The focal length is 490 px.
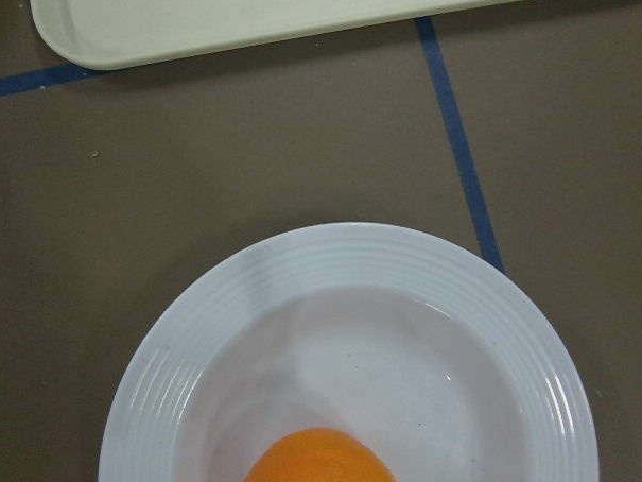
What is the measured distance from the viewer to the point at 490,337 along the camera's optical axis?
9.22 inches

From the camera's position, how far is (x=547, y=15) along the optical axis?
0.955 feet

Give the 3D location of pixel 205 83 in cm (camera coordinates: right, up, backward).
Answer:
(-6.3, 8.6, -27.0)

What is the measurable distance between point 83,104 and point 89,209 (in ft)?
0.187

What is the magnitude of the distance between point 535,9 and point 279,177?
0.599 ft

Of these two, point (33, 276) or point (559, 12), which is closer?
point (33, 276)

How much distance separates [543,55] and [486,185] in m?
0.087

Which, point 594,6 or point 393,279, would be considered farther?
point 594,6

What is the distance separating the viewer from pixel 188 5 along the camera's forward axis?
0.272 metres

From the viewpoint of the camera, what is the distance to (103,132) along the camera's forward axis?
26.3cm

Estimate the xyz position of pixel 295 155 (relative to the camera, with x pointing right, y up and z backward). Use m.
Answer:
(-0.014, 0.047, -0.270)

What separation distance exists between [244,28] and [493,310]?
0.199 metres

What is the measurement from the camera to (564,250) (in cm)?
27.6

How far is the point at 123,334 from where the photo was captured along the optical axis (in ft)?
0.826

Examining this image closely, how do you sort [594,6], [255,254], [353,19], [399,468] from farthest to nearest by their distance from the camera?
[594,6] > [353,19] > [399,468] > [255,254]

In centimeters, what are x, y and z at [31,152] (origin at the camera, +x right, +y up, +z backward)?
(-15.2, 4.6, -25.9)

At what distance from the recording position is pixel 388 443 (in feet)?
0.819

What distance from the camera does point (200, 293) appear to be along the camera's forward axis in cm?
22.3

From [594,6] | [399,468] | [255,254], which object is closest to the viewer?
[255,254]

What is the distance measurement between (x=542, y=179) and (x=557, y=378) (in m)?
0.112

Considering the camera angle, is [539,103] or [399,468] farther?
[539,103]

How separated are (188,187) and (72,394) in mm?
120

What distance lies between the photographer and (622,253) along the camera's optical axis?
278mm
